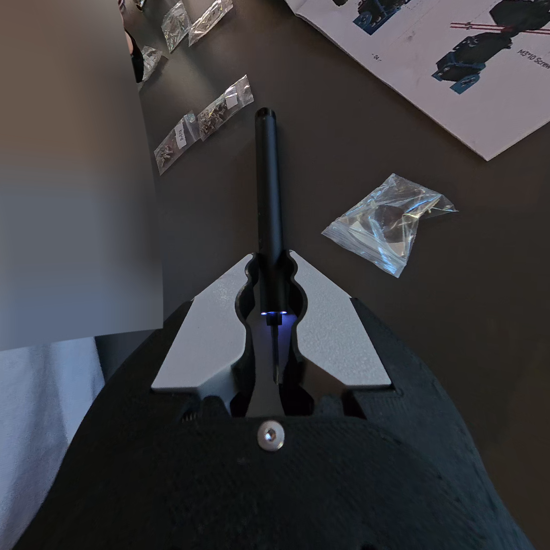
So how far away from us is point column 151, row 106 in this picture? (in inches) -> 11.0
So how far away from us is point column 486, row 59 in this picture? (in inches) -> 4.9
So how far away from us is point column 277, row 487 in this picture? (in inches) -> 1.7
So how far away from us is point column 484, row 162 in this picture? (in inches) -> 4.6
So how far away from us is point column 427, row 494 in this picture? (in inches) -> 1.7
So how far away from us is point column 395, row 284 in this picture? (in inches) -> 4.8
